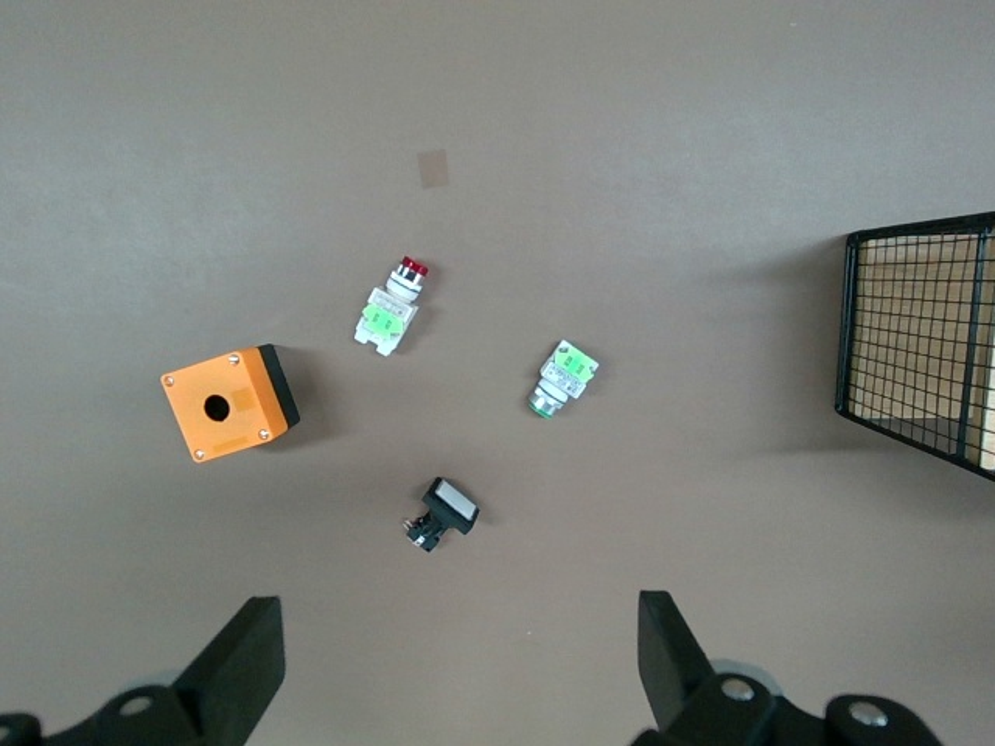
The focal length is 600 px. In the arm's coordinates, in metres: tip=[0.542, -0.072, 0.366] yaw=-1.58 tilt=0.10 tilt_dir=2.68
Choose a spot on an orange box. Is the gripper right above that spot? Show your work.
Orange box: pixel (233, 404)
Spot straight below the gripper: (509, 374)
Error right in the image ~ -0.220 m
Error up in the image ~ -0.011 m
Image right, in the arm's axes = (cos(yaw), sin(yaw)) = (cos(-1.58), sin(-1.58)) = (-0.009, -1.000)
Image up, in the arm's axes = (-sin(yaw), cos(yaw)) = (1.000, -0.009)
Move = error right * image right + error up * image up = -0.220 * (-0.009, -1.000) + (-0.011) * (1.000, -0.009) = (-0.009, 0.220) m
New position = tip + move = (0.542, -0.072) + (-0.009, 0.220) = (0.533, 0.148) m
Distance to move = sqrt((-0.009)**2 + 0.220**2) = 0.220 m
Lined up (within 0.02 m)? 0.220 >= 0.02, so no
